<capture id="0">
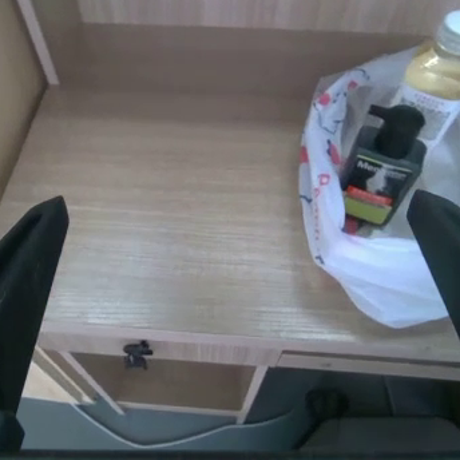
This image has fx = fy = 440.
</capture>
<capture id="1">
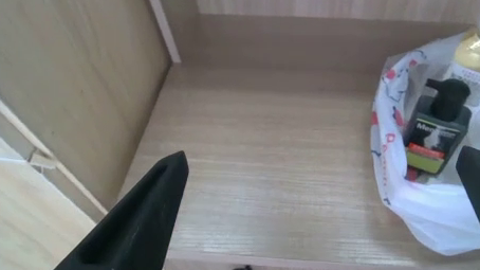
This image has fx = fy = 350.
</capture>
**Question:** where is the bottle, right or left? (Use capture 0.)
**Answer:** right

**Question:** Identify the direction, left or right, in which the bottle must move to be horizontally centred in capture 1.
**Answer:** left

